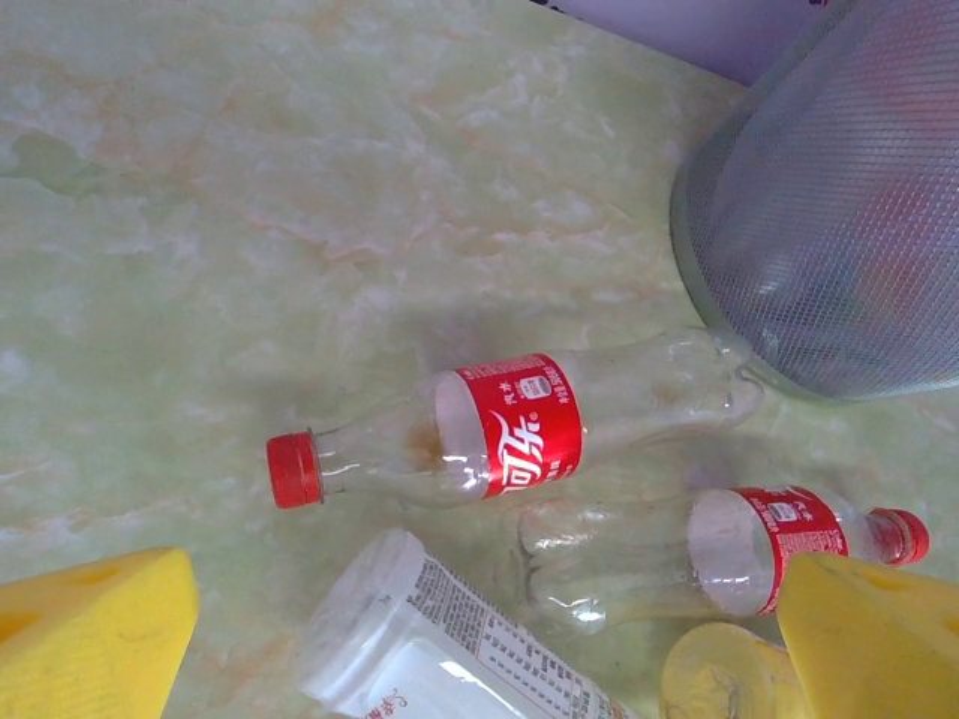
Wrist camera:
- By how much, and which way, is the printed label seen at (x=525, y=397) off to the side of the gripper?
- 1.6cm right
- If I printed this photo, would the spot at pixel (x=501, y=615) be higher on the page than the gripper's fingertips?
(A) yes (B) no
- (B) no
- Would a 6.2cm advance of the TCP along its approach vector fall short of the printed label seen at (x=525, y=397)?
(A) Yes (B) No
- (A) Yes
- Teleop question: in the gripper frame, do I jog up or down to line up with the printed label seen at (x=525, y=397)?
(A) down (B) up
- (A) down
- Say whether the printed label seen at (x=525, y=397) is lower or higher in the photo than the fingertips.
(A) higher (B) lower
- (A) higher
